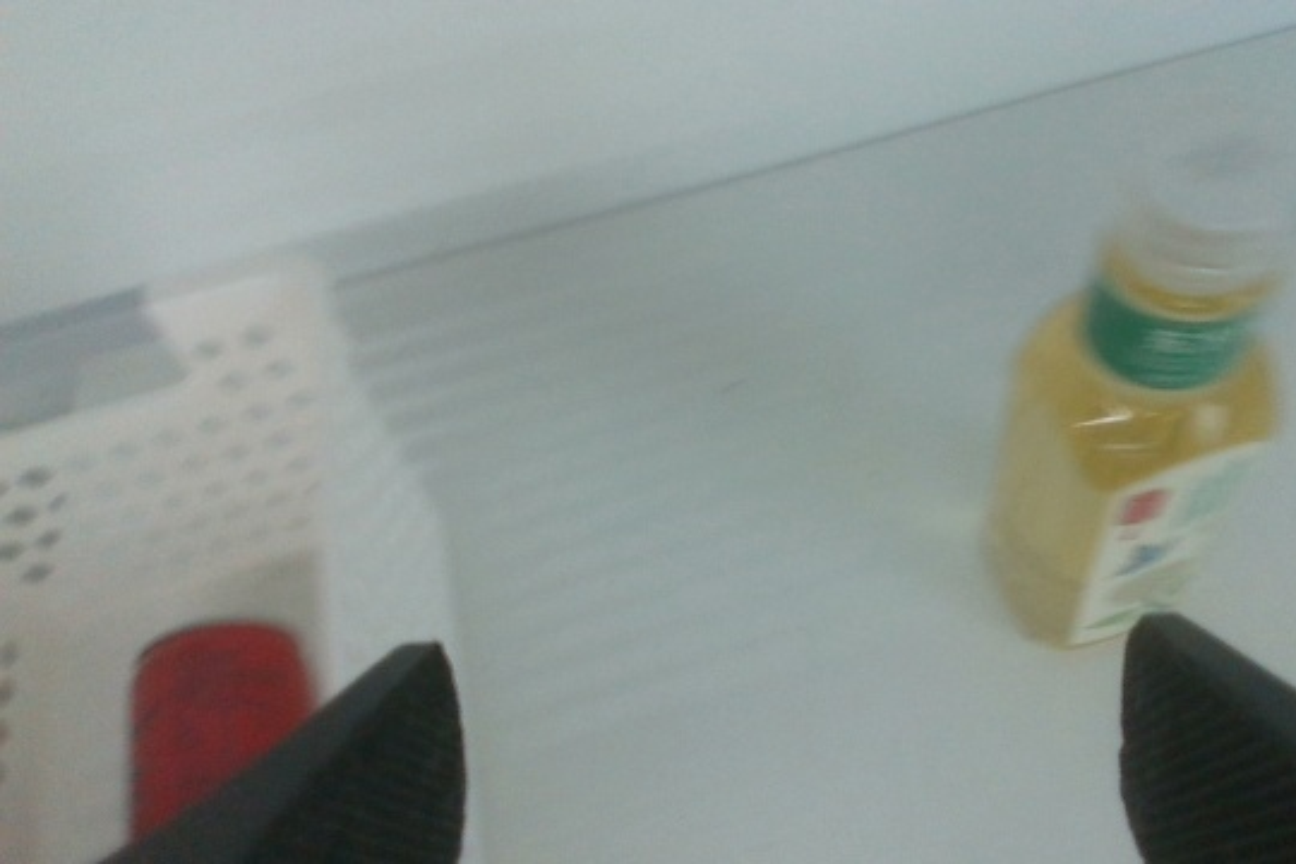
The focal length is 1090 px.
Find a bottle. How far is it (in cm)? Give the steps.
Location: (1143, 418)
Endpoints: (1038, 326), (1259, 452)
Size in the image = √((1259 − 1038)² + (452 − 326)²) = 254 px
Physical size ≈ 6.6 cm
Depth = focal length × physical size / size in the image = 1090 × 6.6 / 254 = 28.3 cm
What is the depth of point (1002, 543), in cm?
38.4
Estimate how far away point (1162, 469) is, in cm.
27.3
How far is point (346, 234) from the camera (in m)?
0.476
